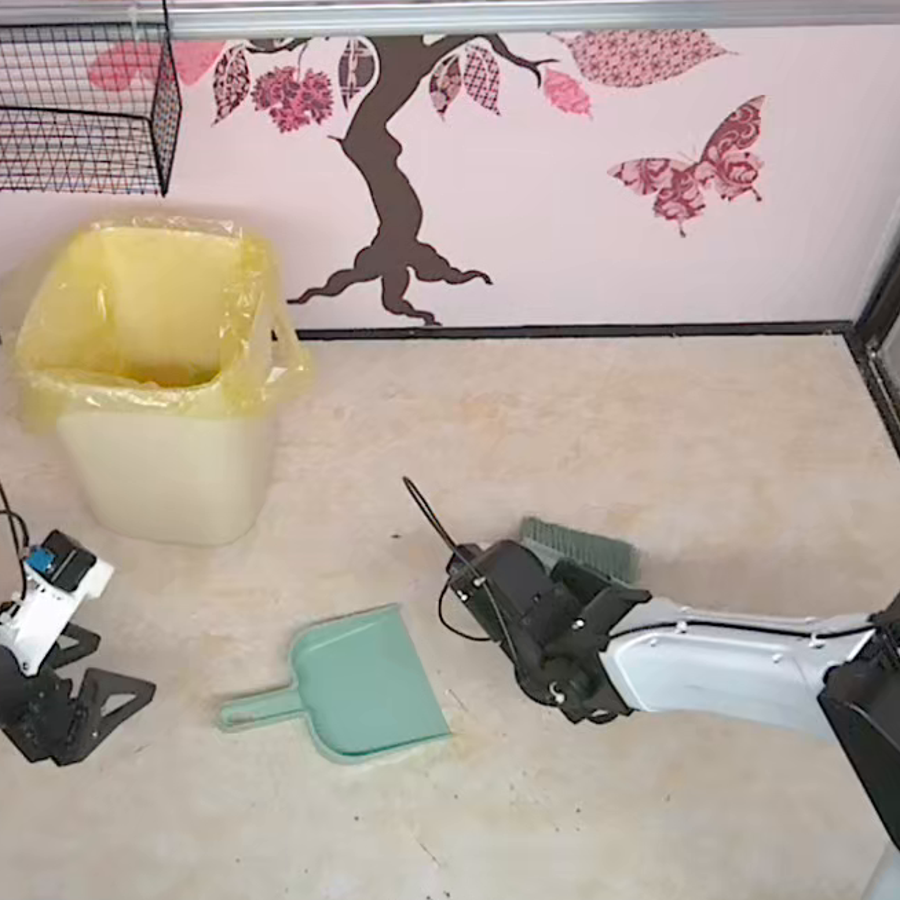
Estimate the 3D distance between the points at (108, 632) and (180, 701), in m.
0.105
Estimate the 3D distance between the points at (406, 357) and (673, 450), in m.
0.331
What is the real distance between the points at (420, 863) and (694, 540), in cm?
44.8
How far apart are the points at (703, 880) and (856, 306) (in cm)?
75.1
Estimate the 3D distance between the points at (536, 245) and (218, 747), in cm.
67.6
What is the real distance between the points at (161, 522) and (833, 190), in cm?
84.7
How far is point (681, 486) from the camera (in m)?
1.090
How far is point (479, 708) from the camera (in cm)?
93.2
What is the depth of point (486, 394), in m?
1.173
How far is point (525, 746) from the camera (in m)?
0.911
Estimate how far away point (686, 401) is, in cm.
117.6
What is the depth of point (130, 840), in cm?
86.4
